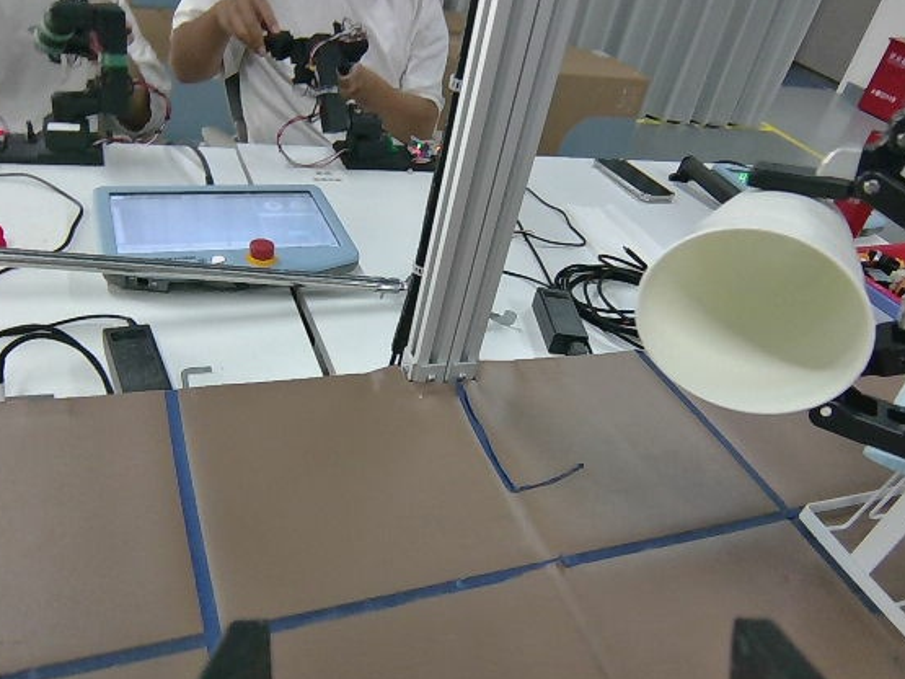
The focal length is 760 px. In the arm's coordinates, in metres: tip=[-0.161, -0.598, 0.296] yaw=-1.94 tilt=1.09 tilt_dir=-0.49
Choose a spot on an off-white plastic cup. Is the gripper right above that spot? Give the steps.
Off-white plastic cup: pixel (755, 314)
Going straight down, the gripper lands: below the image
Gap right in the image ≈ 0.130 m
Gap up in the image ≈ 0.190 m
Image right, in the arm's axes = (cos(yaw), sin(yaw)) = (cos(-1.94), sin(-1.94)) = (-0.361, -0.933)
Image up, in the arm's axes = (-sin(yaw), cos(yaw)) = (0.933, -0.361)
Move = gap right * image right + gap up * image up = 0.130 * (-0.361, -0.933) + 0.190 * (0.933, -0.361) = (0.130, -0.190) m
Target = tip + move = (-0.161, -0.598) + (0.130, -0.190) = (-0.031, -0.788) m
Distance to move = sqrt(0.130^2 + (-0.190)^2) = 0.230 m
Lined up (within 0.02 m)? 0.230 >= 0.02, so no
